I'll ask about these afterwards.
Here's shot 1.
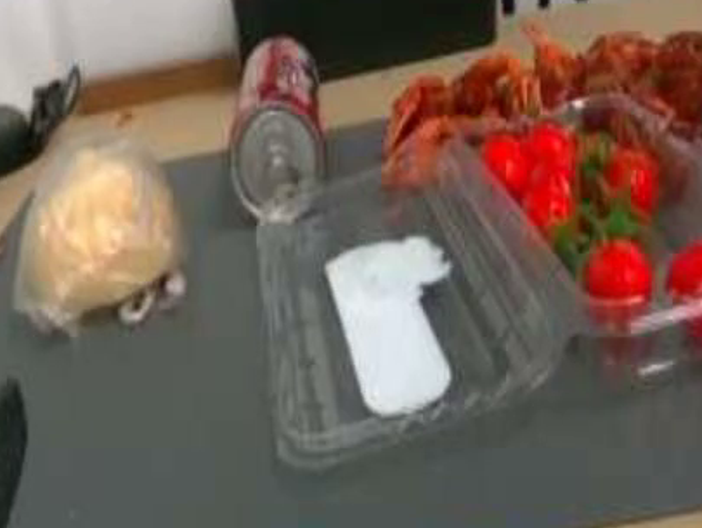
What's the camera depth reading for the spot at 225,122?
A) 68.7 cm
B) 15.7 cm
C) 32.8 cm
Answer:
A) 68.7 cm
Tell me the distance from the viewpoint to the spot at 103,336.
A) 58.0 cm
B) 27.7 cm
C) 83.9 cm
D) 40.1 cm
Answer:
D) 40.1 cm
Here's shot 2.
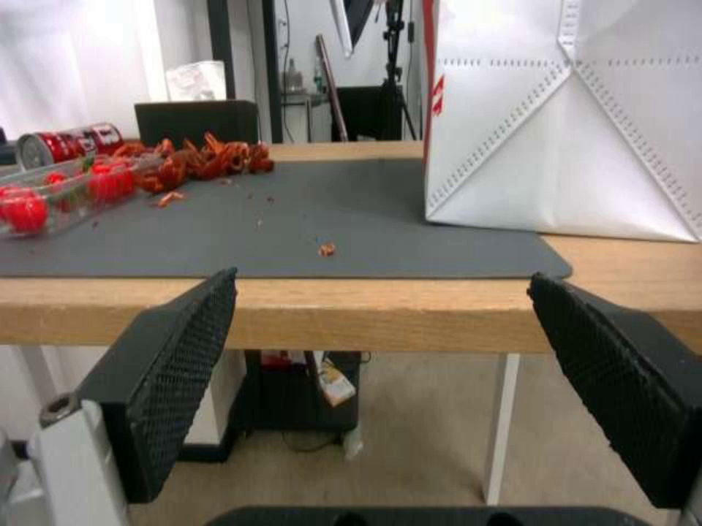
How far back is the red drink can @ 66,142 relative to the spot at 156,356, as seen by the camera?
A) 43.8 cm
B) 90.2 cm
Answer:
A) 43.8 cm
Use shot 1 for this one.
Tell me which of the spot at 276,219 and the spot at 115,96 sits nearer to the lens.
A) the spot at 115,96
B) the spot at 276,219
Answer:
B) the spot at 276,219
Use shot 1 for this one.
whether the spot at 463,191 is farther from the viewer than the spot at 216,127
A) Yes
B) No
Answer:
B) No
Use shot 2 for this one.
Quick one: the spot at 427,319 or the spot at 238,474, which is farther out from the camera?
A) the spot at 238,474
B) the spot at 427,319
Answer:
A) the spot at 238,474
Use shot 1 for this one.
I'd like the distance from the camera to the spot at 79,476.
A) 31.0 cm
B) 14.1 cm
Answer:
A) 31.0 cm
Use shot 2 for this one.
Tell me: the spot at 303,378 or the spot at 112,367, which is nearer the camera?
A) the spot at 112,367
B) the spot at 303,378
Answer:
A) the spot at 112,367
